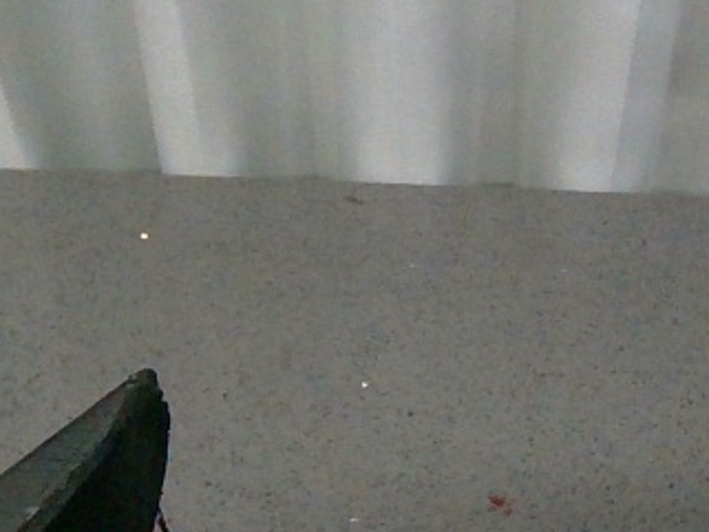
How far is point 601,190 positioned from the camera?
61.9 centimetres

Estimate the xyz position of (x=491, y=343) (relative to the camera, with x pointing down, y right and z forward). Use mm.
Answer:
(42, 76, 487)

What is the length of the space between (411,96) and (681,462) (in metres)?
0.30

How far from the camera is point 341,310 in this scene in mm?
515

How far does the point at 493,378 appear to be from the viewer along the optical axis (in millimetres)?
463

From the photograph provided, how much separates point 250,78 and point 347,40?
0.255 feet

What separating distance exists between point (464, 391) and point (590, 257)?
0.15 m

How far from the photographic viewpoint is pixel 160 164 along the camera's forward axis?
659 mm

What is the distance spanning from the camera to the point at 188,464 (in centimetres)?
42.2

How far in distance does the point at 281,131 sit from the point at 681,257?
0.957 ft

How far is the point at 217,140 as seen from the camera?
63.5cm

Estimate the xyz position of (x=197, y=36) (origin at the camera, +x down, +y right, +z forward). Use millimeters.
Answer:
(-151, -102, 584)

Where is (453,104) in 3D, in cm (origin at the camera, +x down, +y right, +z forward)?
(-11.2, 6.9, 60.4)

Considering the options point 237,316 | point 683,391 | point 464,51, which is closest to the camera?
point 683,391

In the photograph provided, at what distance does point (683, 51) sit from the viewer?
56.3 centimetres

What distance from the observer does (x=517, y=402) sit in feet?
1.47

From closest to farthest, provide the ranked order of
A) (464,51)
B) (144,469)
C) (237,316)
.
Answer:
(144,469), (237,316), (464,51)

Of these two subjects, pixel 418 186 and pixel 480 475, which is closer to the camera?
pixel 480 475

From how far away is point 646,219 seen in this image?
1.931ft

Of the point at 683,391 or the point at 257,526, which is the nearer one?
the point at 257,526

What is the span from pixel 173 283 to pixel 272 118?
157mm

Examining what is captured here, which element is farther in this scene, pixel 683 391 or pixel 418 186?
pixel 418 186

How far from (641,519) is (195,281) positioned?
0.29 meters
